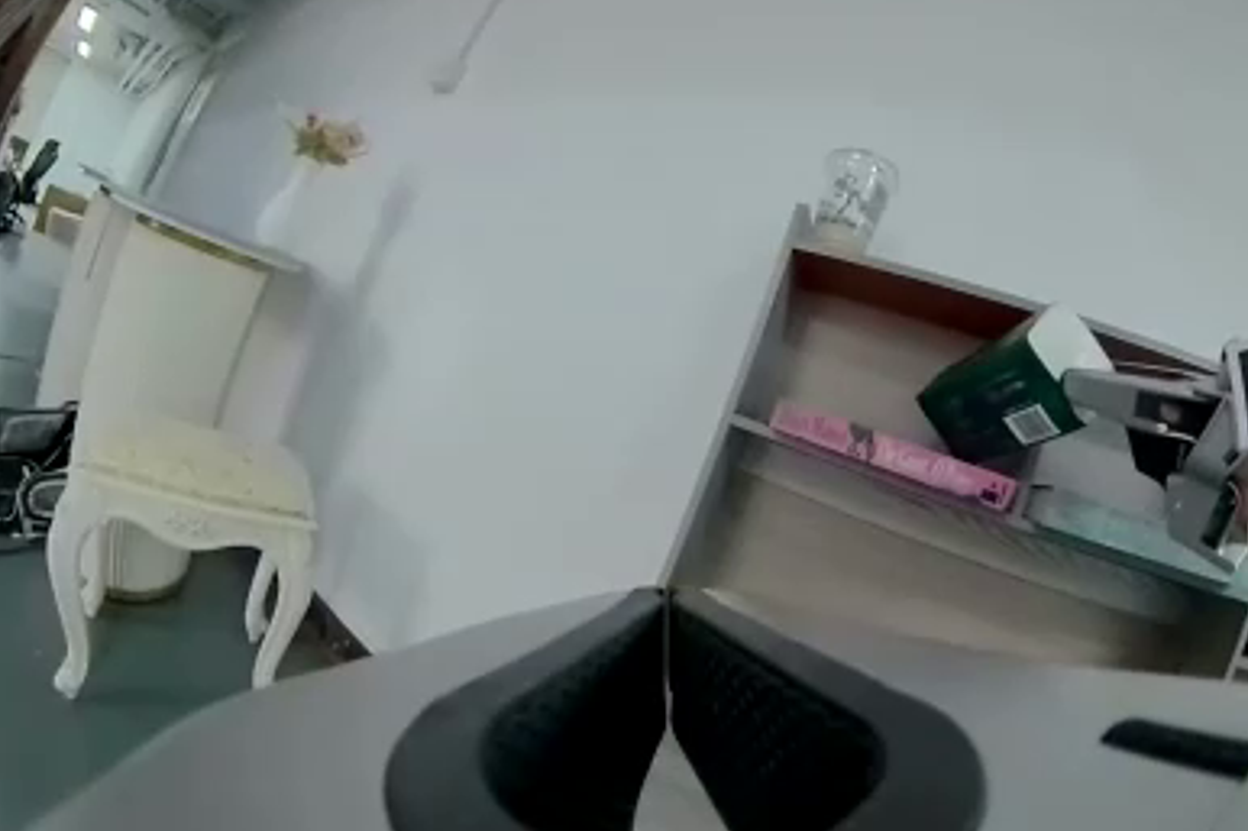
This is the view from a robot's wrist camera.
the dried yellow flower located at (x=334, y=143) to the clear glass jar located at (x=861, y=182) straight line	1.022m
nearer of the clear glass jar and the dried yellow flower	The clear glass jar
